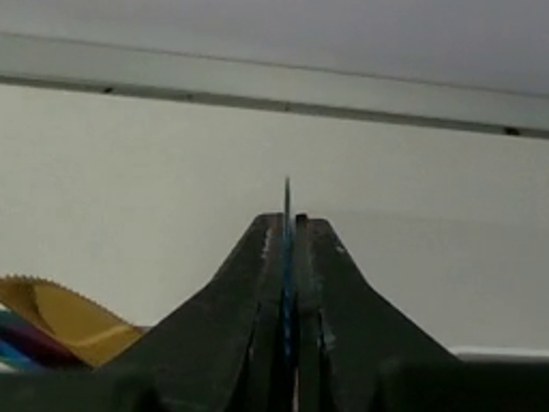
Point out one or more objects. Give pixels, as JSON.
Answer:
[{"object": "thin blue utensil", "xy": [288, 196]}]

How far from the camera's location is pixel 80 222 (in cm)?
39.1

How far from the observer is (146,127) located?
0.412m

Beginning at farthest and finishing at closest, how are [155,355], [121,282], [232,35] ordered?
[232,35]
[121,282]
[155,355]

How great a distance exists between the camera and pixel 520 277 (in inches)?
16.48

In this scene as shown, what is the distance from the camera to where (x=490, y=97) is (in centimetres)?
46.5

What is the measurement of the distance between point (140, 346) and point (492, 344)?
33.7 centimetres

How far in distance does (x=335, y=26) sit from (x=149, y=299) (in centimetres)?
15.9

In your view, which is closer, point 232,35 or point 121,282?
point 121,282

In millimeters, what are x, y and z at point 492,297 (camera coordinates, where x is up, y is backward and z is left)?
(-43, -413, -105)

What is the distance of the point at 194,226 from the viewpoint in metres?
0.400

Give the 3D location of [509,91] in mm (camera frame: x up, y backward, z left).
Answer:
(64, -467, -132)

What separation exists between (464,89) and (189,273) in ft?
0.612

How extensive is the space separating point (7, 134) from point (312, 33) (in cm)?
15.6

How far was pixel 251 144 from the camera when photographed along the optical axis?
1.371 ft

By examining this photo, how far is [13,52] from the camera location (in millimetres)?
425

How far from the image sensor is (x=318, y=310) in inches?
3.86

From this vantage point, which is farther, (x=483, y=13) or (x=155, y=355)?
(x=483, y=13)
